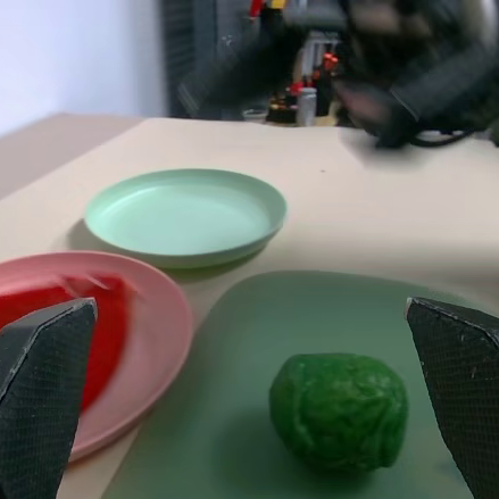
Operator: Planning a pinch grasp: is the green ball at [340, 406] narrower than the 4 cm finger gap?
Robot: No
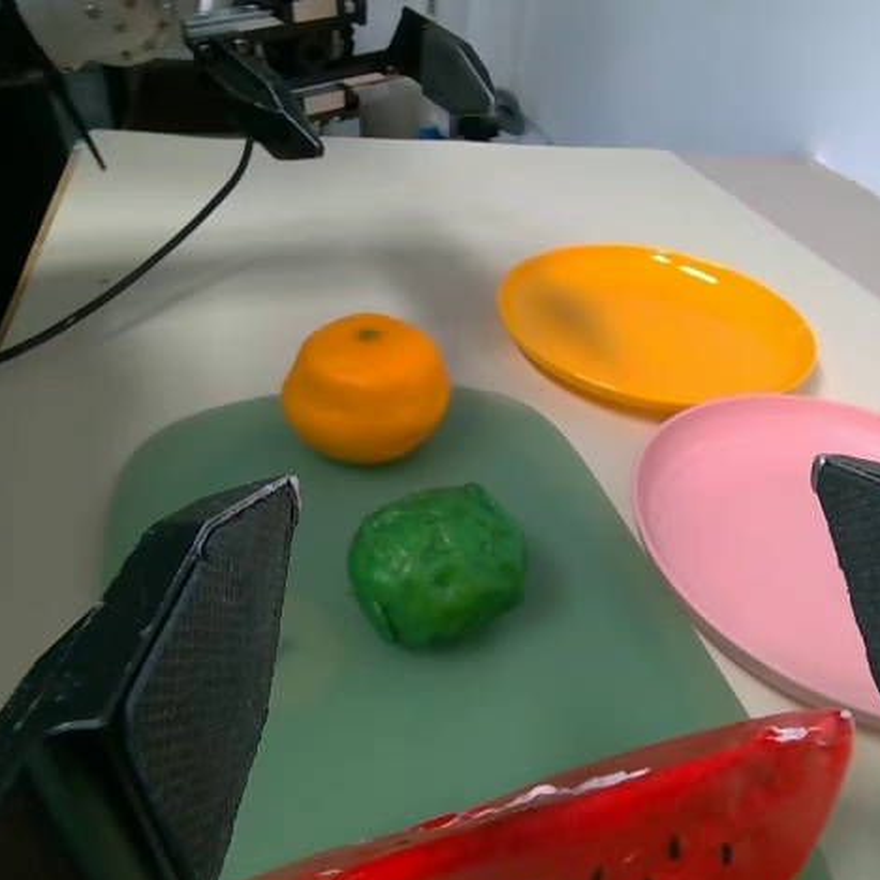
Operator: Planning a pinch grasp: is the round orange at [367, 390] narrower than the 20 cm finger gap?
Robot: Yes
